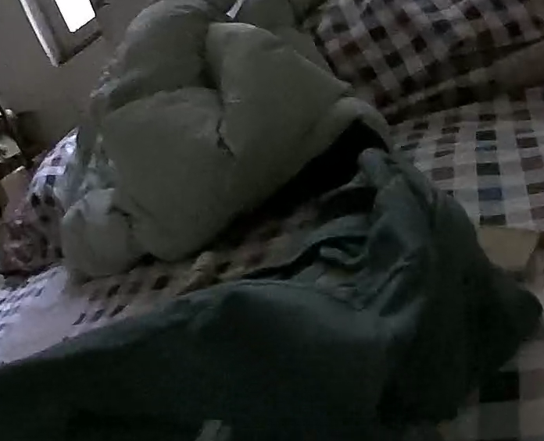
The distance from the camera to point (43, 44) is 1.498 metres.
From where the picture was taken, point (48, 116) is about 1.621 metres away.
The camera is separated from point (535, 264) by 0.320 metres.
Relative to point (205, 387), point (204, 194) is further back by 0.307 metres.
